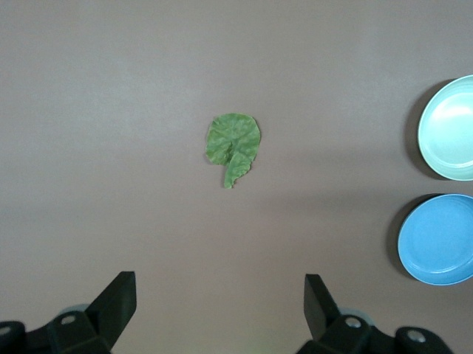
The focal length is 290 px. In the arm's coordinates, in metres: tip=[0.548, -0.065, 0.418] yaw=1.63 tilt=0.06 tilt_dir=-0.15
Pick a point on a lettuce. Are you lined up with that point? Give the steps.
Lettuce: pixel (233, 147)
Spot straight below the gripper: (236, 180)
Gap right in the picture ≈ -0.003 m
Gap up in the picture ≈ 0.066 m
Picture right, in the arm's axes = (cos(yaw), sin(yaw)) = (cos(1.63), sin(1.63)) = (-0.059, 0.998)
Picture up, in the arm's axes = (-sin(yaw), cos(yaw)) = (-0.998, -0.059)
Move = gap right * picture right + gap up * picture up = -0.003 * (-0.059, 0.998) + 0.066 * (-0.998, -0.059) = (-0.066, -0.007) m
Goal = tip + move = (0.548, -0.065) + (-0.066, -0.007) = (0.482, -0.072) m
Length of the move = sqrt((-0.066)^2 + (-0.007)^2) = 0.066 m
Lined up (within 0.02 m)? 0.066 >= 0.02, so no
